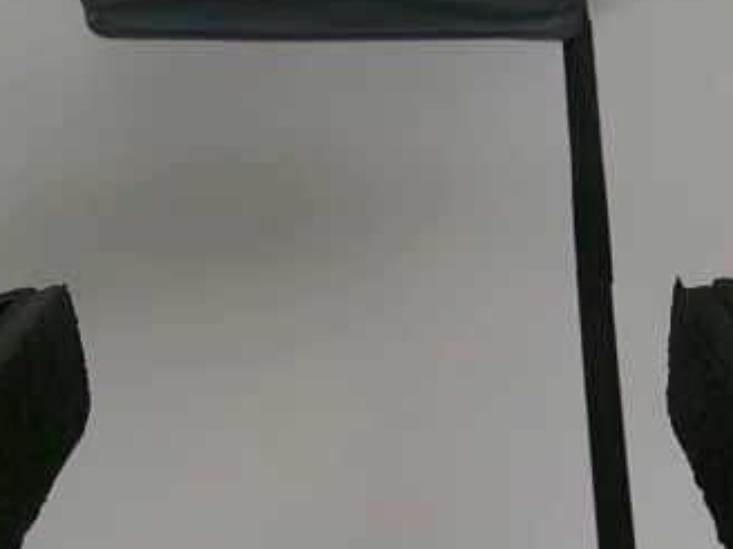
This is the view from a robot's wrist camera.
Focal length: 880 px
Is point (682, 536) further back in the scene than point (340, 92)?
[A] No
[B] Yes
A
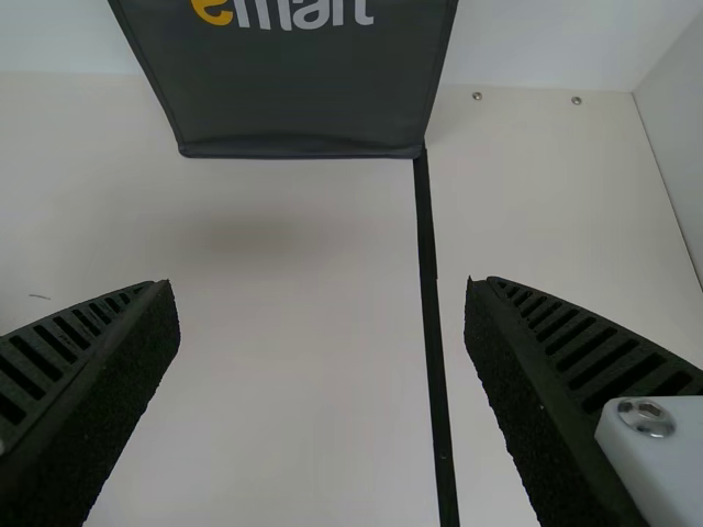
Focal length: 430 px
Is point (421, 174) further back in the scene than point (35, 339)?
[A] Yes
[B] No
A
